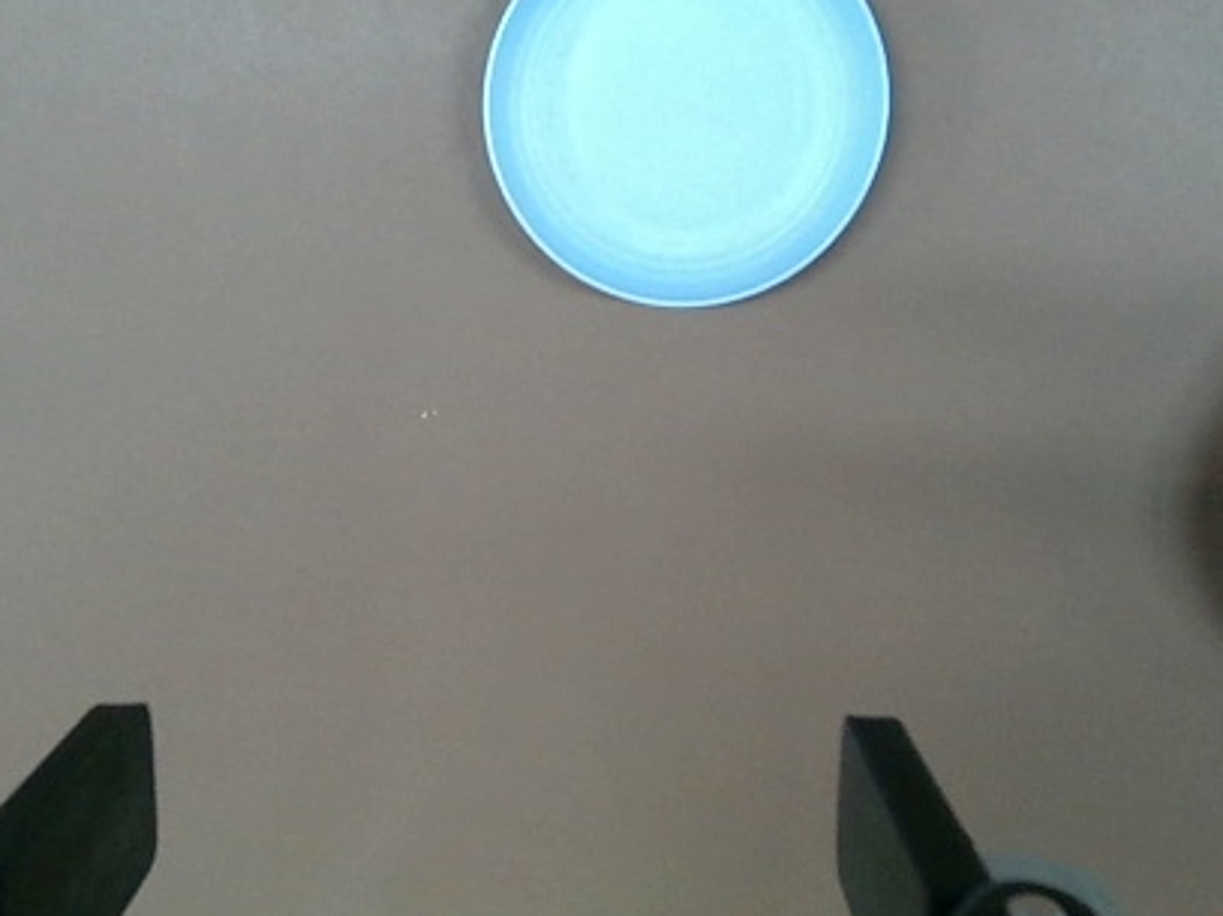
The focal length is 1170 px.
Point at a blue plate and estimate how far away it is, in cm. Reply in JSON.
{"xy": [683, 106], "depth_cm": 58.9}
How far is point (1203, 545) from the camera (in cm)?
62.2
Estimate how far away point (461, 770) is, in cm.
67.5
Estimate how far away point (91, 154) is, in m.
0.620
